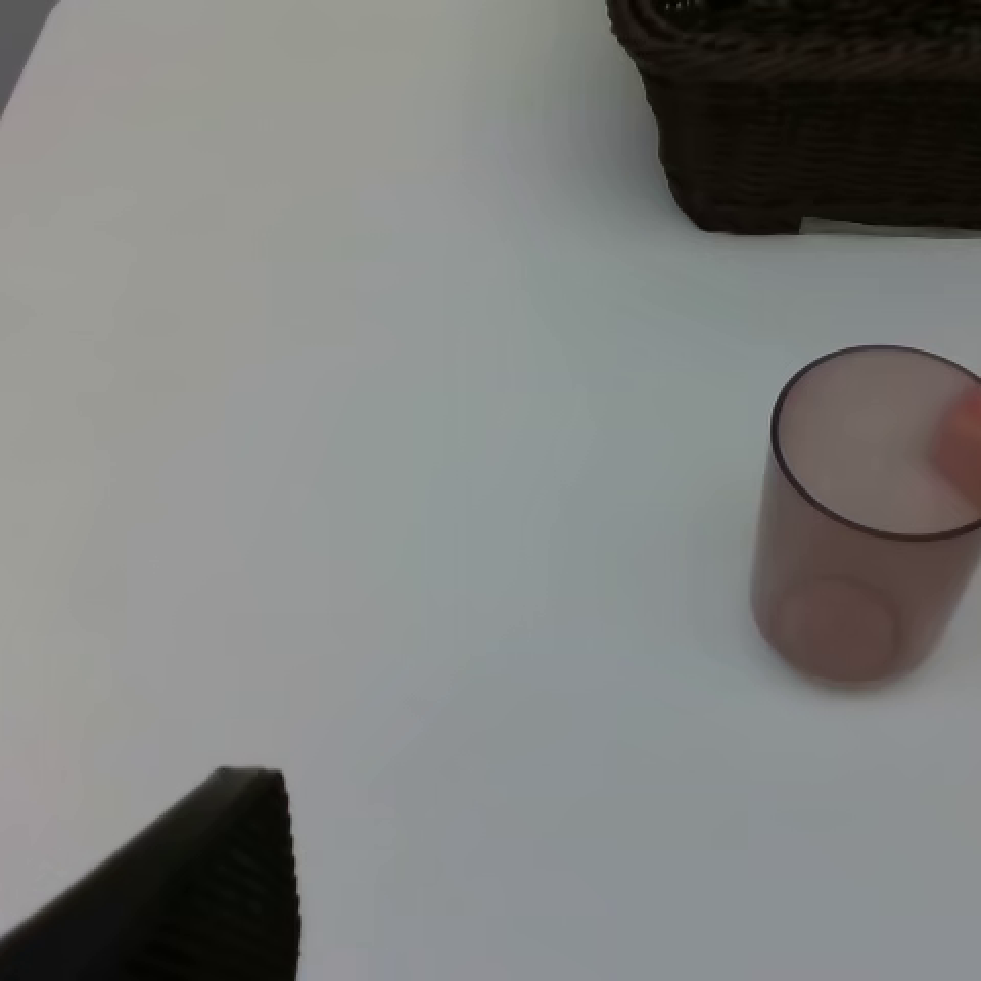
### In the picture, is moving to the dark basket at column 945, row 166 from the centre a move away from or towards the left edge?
away from

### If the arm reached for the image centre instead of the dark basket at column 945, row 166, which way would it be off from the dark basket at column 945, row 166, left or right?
left

